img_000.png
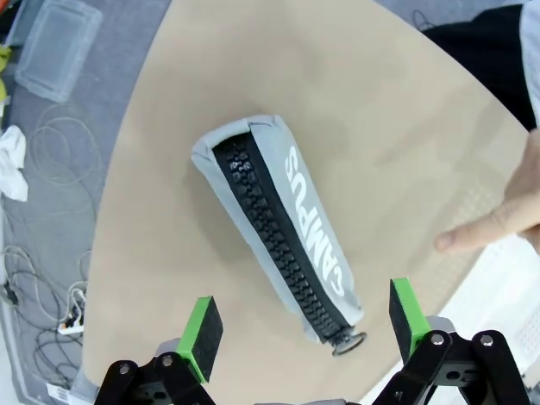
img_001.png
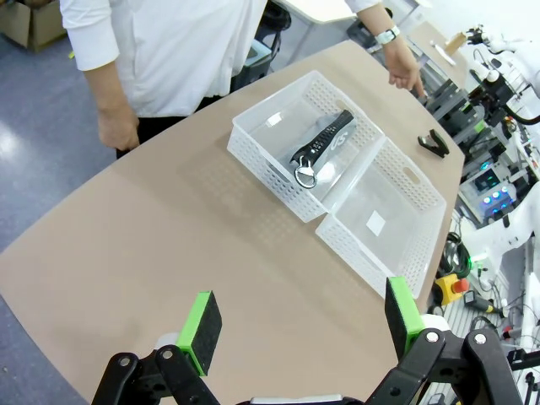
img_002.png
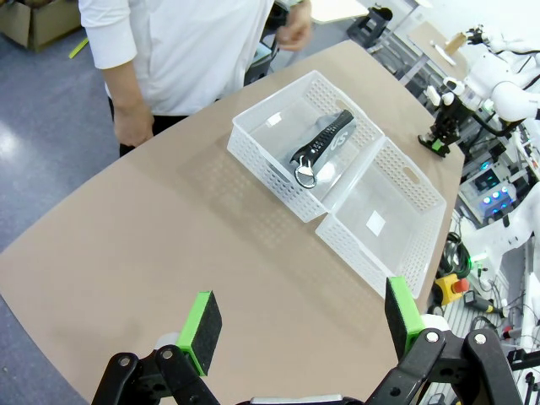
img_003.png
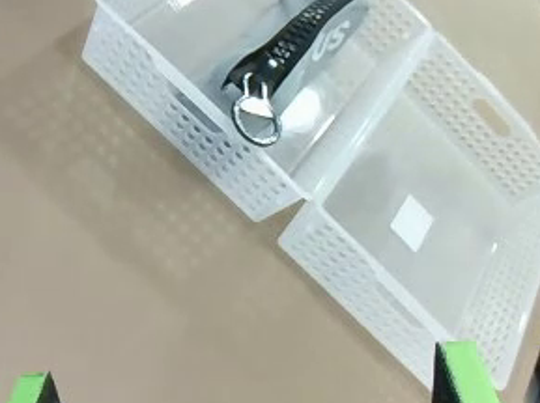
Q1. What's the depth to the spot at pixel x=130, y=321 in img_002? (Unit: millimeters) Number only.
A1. 348

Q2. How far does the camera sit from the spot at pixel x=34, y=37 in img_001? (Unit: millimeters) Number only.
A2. 1285

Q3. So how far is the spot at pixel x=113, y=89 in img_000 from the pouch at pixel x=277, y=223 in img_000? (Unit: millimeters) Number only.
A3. 1118

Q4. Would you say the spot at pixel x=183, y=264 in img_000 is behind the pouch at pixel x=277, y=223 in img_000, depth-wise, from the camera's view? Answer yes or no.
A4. yes

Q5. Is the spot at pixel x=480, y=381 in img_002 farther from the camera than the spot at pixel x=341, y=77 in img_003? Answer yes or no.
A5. no

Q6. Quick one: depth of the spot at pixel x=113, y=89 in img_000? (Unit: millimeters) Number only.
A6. 1029

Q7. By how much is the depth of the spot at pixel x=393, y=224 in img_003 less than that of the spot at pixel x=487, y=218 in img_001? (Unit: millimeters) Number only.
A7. 1769

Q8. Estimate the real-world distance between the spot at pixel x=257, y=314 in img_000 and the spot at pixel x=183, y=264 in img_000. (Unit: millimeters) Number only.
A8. 103

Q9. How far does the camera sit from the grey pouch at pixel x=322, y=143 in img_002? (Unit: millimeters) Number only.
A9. 501

